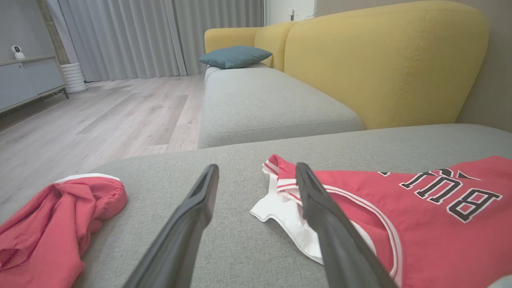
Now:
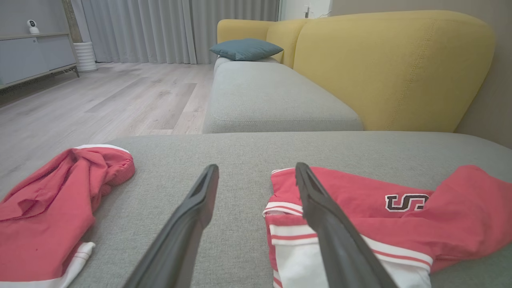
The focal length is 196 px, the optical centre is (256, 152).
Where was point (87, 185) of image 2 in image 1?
[73, 225]
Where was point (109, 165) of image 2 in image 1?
[98, 198]
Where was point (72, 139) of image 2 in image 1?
[64, 163]
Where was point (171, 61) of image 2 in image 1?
[161, 75]
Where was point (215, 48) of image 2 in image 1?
[204, 58]
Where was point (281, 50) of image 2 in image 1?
[271, 54]
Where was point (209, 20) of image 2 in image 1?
[195, 31]
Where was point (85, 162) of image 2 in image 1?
[70, 198]
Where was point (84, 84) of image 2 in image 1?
[74, 105]
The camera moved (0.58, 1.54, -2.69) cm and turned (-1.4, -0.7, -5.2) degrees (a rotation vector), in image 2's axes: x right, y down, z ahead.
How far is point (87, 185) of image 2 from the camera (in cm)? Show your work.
Same point in image 1: (73, 225)
Lens distortion: too large to triangulate
Estimated depth ≈ 23.6 cm
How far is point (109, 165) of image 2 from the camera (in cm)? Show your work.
Same point in image 1: (98, 198)
Lens distortion: small
With the camera's turn undone = (98, 198) rotated by (1.4, 0.7, 5.2) degrees = (99, 178)
Disparity in y = 178 − 165 = 13 px
Pixels from centre = 178 − 152 = 26 px
Depth = (focal length × move down − pixels from centre × move ahead) ÷ disparity = (196 × 1.54 − 26 × (-2.69)) ÷ 13 = (301.84 − (-69.94)) ÷ 13 = 371.78 ÷ 13 = 28.6 cm
